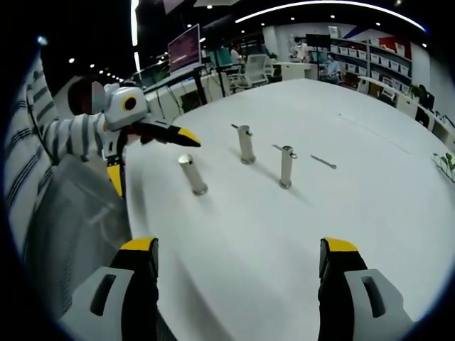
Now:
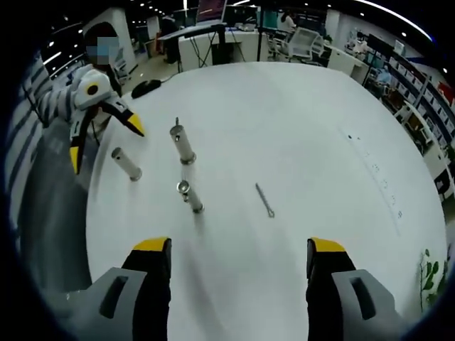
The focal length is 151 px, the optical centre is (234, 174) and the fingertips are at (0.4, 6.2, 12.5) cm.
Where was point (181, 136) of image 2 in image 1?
[248, 132]
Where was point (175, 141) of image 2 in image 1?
[245, 137]
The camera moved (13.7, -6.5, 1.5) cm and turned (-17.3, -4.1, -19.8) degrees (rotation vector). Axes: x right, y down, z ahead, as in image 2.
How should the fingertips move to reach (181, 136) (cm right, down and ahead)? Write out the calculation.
Match in image 1: (248, 132)
Lens distortion: small
Corrected for the turn = (248, 132) rotated by (17.3, 4.1, 19.8) degrees = (286, 87)
Disparity in x = 286 - 181 = 105 px
Pixels from centre = 286 - 234 = 52 px
Depth = (focal length * move right - pixels from centre * move ahead) / disparity = (151 * 13.7 - 52 * 1.5) / 105 = (2068.7 - 78) / 105 = 1990.7 / 105 = 19.0 cm
Right of the camera: about -7.1 cm
Down from the camera: about -5.1 cm
Offset = (right, down, depth) - fingertips = (-7.1, -5.1, 19.0) - (0.4, 6.2, 12.5) = (-7.5, -11.3, 6.5) cm
Between the fingers? no
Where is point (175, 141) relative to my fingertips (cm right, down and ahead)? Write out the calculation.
Match in image 1: (245, 137)
Lens distortion: small
Corrected for the turn = (245, 137) rotated by (17.3, 4.1, 19.8) degrees = (280, 92)
Disparity in x = 280 - 175 = 105 px
Pixels from centre = 280 - 234 = 46 px
Depth = (focal length * move right - pixels from centre * move ahead) / disparity = (151 * 13.7 - 46 * 1.5) / 105 = (2068.7 - 69) / 105 = 1999.7 / 105 = 19.0 cm
Right of the camera: about -7.9 cm
Down from the camera: about -4.4 cm
Offset = (right, down, depth) - fingertips = (-7.9, -4.4, 19.0) - (0.4, 6.2, 12.5) = (-8.3, -10.6, 6.5) cm
Between the fingers? no
